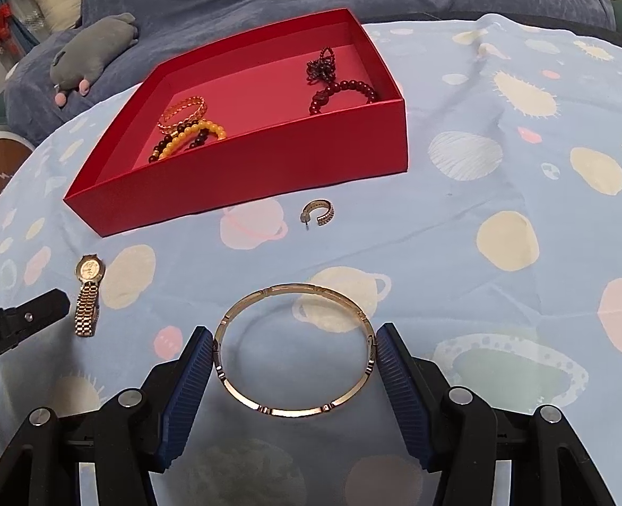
What distance separates the surface at (370, 53) from the camera in centimeters? 21.9 centimeters
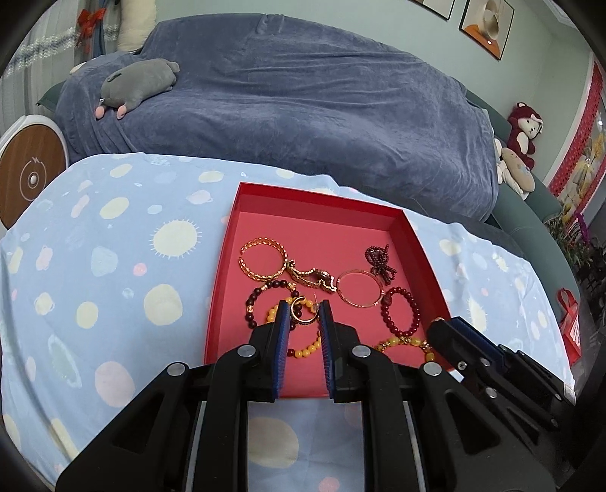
What distance separates the surface at (459, 147) from the camera in centimeters? 100.2 centimeters
